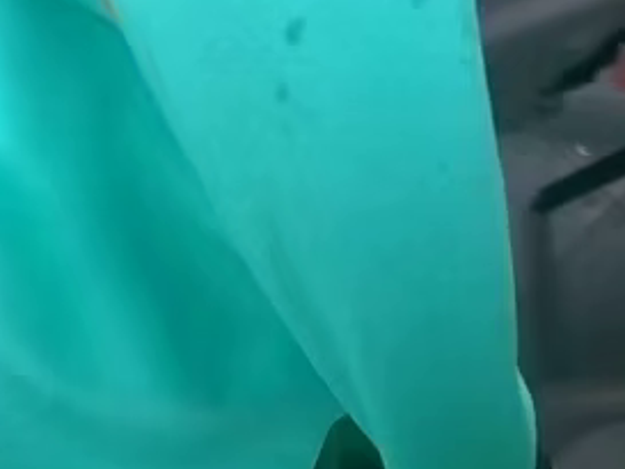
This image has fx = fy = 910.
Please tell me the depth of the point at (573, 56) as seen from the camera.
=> 0.377 metres
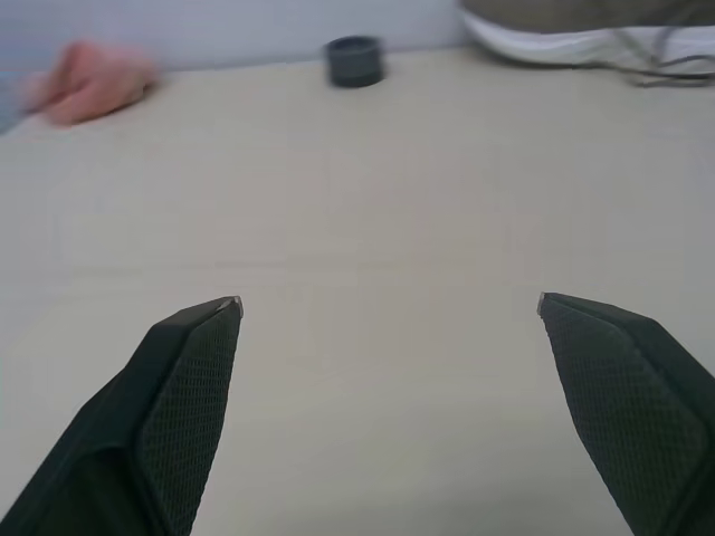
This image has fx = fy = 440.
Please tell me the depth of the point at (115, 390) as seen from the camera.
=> 0.064 metres
